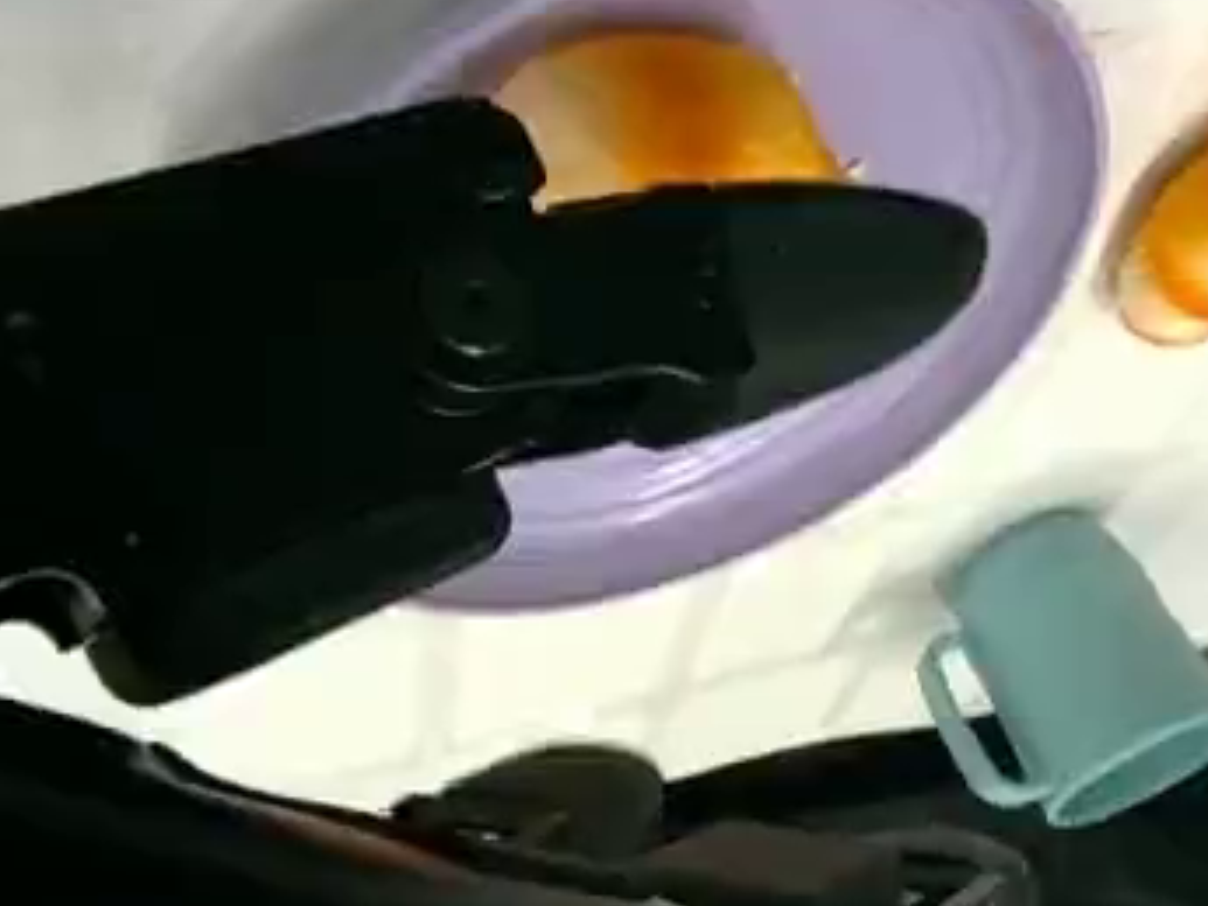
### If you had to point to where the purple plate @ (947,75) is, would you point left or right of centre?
right

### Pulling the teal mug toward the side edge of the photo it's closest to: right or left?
right

